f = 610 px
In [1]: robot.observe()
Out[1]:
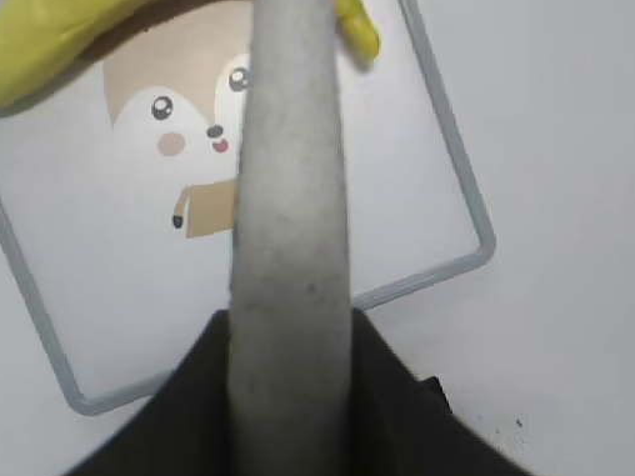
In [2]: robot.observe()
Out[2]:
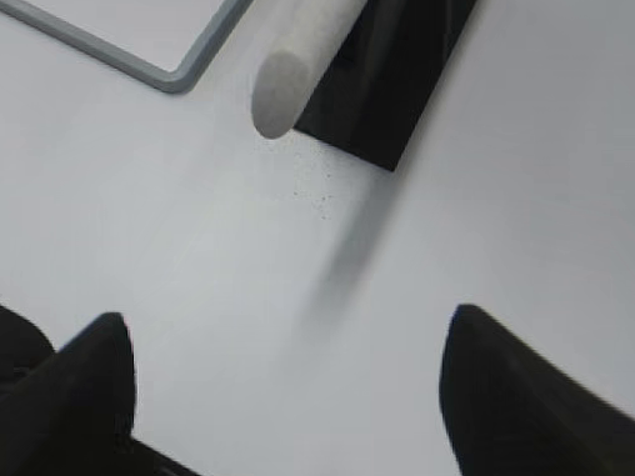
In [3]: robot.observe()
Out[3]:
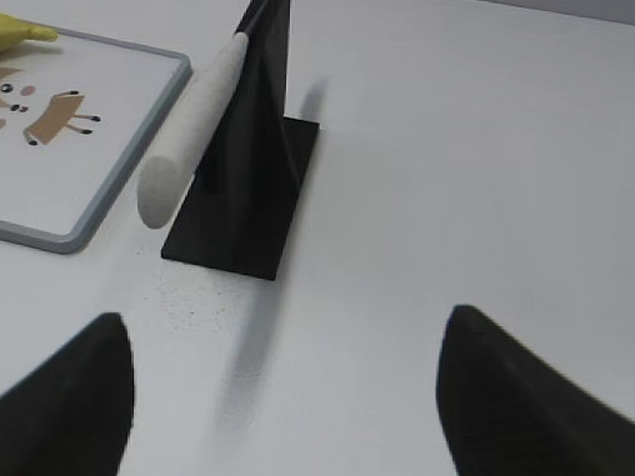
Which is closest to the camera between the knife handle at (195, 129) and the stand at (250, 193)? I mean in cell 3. the knife handle
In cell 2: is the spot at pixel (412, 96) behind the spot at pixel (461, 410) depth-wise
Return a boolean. true
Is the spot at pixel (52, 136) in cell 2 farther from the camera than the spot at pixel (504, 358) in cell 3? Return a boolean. true
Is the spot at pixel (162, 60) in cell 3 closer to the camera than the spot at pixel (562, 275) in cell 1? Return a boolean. false
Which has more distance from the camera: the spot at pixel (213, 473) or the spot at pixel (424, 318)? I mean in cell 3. the spot at pixel (424, 318)
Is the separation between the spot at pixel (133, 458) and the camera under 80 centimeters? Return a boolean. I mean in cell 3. true
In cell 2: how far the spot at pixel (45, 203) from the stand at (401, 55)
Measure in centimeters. 22 centimeters
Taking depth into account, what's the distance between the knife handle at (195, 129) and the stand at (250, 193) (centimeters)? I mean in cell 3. 14 centimeters
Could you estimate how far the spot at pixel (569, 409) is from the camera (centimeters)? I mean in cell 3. 8 centimeters
